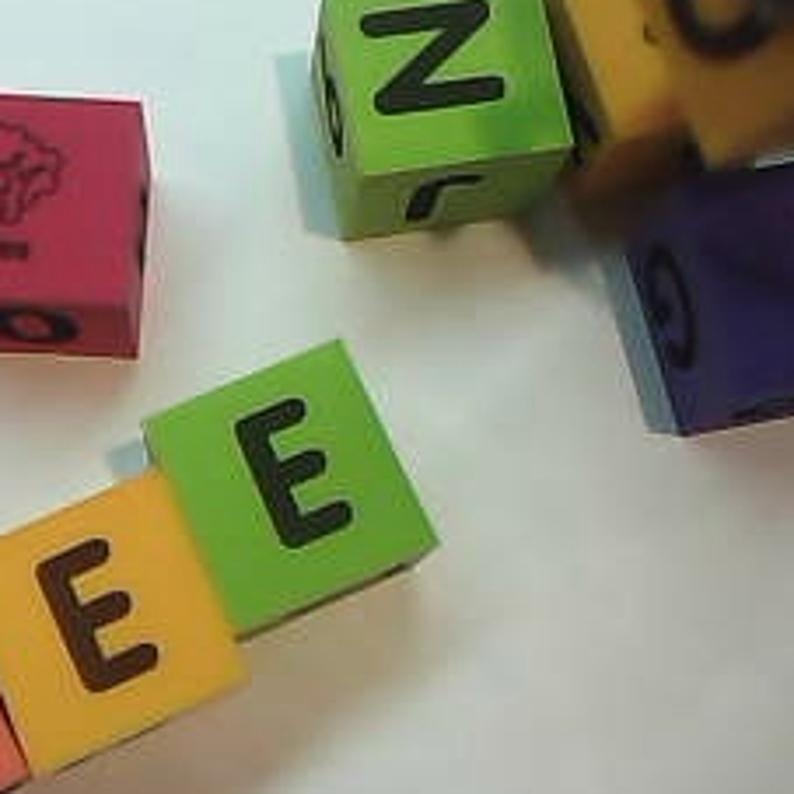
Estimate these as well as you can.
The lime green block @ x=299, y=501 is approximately 4.7 centimeters in width.
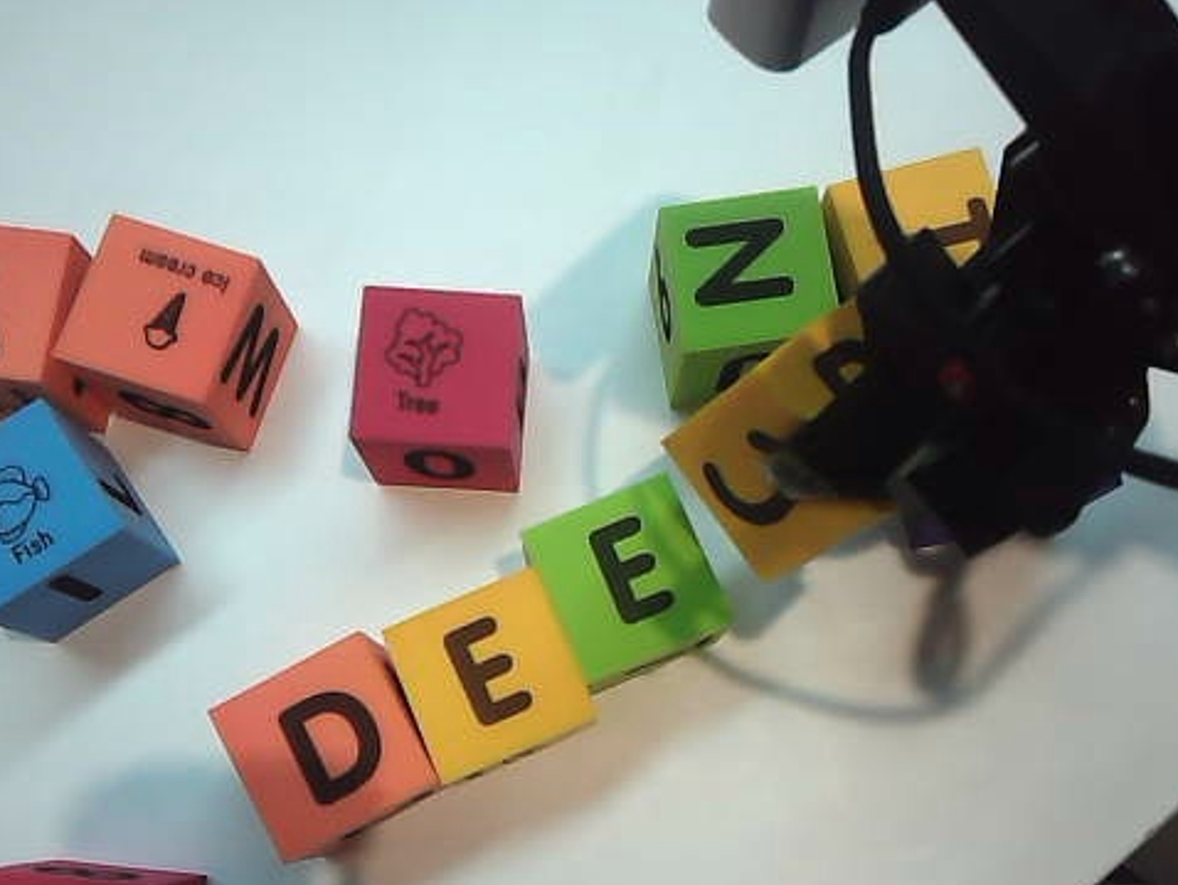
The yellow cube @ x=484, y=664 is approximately 5.0 centimeters in width.
